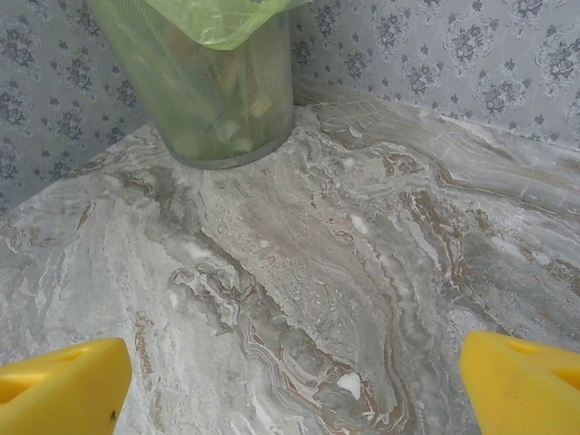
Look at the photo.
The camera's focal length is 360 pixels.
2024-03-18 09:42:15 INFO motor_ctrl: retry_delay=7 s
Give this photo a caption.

A mesh bin with a green liner stands in a corner, with yellow gripper fingers in the foreground.

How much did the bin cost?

Can't tell from the photo.

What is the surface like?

It is a grey and white marble-patterned surface with brown veins.

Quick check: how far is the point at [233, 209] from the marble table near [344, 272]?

Going straight from the point at [233, 209] to the marble table near [344, 272] covers 0.169 m.

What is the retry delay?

7 s

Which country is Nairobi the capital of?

Kenya

